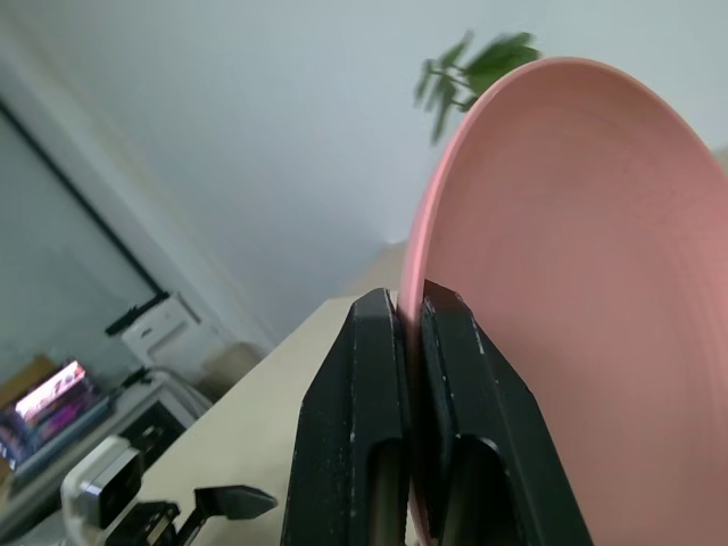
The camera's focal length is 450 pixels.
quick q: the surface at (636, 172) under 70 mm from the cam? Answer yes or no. No.
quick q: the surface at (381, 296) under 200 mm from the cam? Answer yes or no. Yes.
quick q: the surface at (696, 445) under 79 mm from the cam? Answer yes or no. No.
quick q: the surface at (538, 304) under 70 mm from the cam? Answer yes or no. No.
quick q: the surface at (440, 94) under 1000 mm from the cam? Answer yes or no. Yes.
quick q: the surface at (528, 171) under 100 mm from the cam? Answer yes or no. No.
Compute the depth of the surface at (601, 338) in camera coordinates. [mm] 152 mm.
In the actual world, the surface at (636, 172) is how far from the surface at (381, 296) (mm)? 133 mm.
